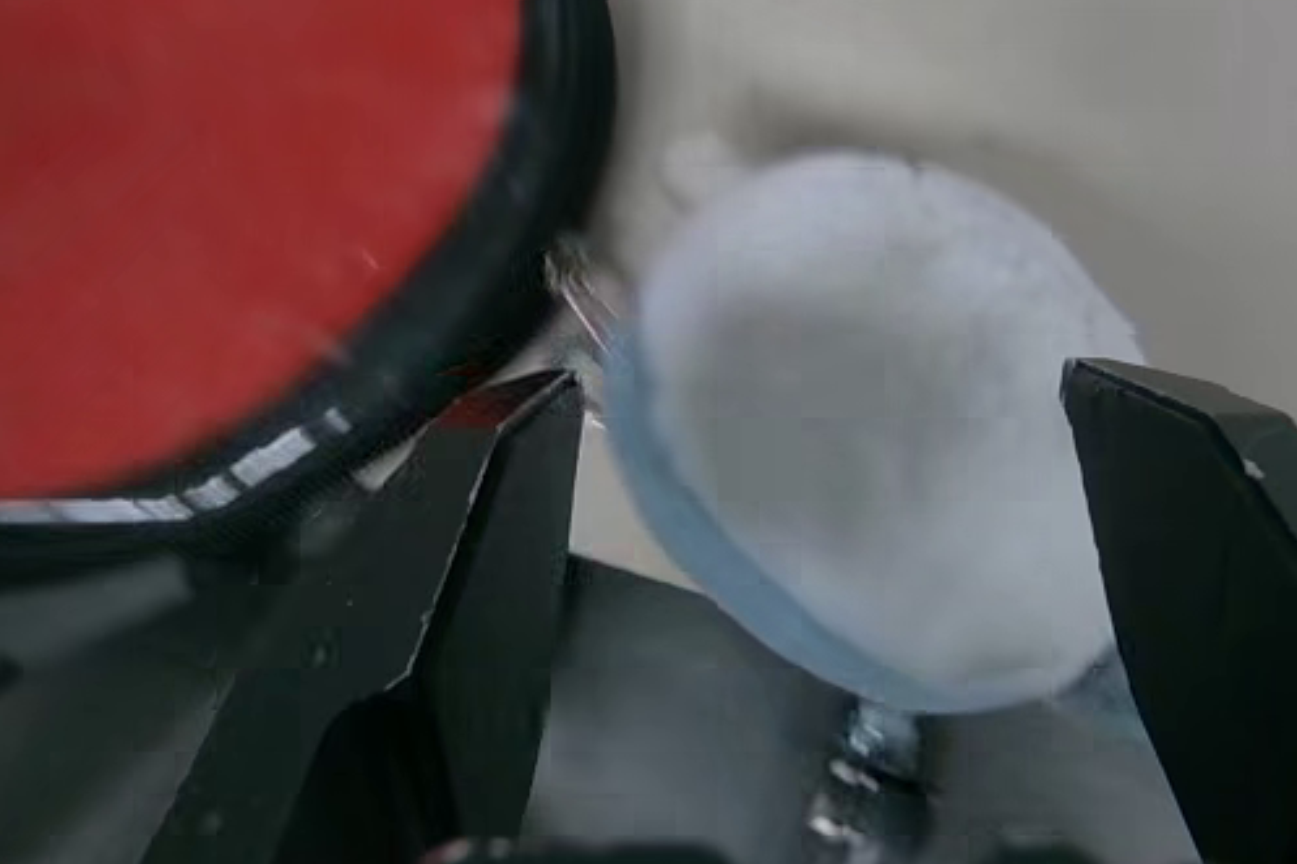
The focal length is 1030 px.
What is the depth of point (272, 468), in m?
0.181
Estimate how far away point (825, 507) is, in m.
0.139
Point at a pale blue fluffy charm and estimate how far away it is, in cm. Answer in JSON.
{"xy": [862, 437], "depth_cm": 14.1}
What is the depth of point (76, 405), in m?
0.182
